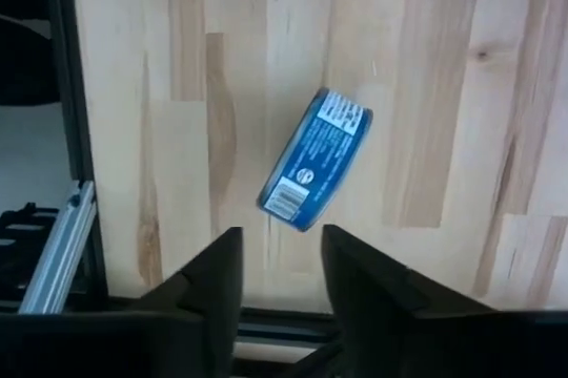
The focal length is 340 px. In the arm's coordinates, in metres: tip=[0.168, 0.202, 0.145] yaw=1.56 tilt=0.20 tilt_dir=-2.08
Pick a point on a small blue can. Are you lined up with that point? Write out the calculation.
Small blue can: at (313, 159)
Spot straight below the gripper: (302, 189)
Error right in the image ≈ 0.005 m
Error up in the image ≈ 0.015 m
Image right, in the arm's axes = (cos(yaw), sin(yaw)) = (cos(1.56), sin(1.56)) = (0.011, 1.000)
Image up, in the arm's axes = (-sin(yaw), cos(yaw)) = (-1.000, 0.011)
Move = error right · image right + error up · image up = 0.005 · (0.011, 1.000) + 0.015 · (-1.000, 0.011) = (-0.015, 0.005) m
Goal = tip + move = (0.168, 0.202) + (-0.015, 0.005) = (0.153, 0.207) m
Length of the move = √((-0.015)² + 0.005²) = 0.016 m
Lined up (within 0.02 m)? 0.016 < 0.02, so yes
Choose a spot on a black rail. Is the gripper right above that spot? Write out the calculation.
Black rail: at (69, 125)
Spot straight below the gripper: (302, 189)
Error right in the image ≈ -0.187 m
Error up in the image ≈ 0.023 m
Image right, in the arm's axes = (cos(yaw), sin(yaw)) = (cos(1.56), sin(1.56)) = (0.011, 1.000)
Image up, in the arm's axes = (-sin(yaw), cos(yaw)) = (-1.000, 0.011)
Move = error right · image right + error up · image up = -0.187 · (0.011, 1.000) + 0.023 · (-1.000, 0.011) = (-0.025, -0.187) m
Goal = tip + move = (0.168, 0.202) + (-0.025, -0.187) = (0.143, 0.015) m
Length of the move = √((-0.025)² + (-0.187)²) = 0.189 m
Lined up (within 0.02 m)? 0.189 ≥ 0.02, so no
